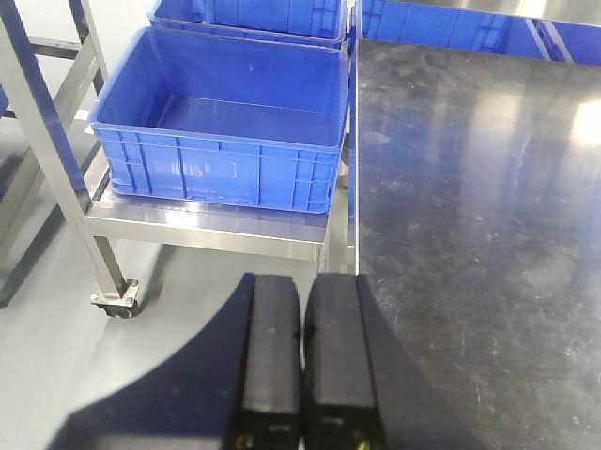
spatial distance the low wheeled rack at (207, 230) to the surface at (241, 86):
37.7 cm
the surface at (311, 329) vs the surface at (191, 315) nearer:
the surface at (311, 329)
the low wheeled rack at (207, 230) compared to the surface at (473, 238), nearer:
the surface at (473, 238)
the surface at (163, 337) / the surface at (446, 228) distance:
89.5 cm
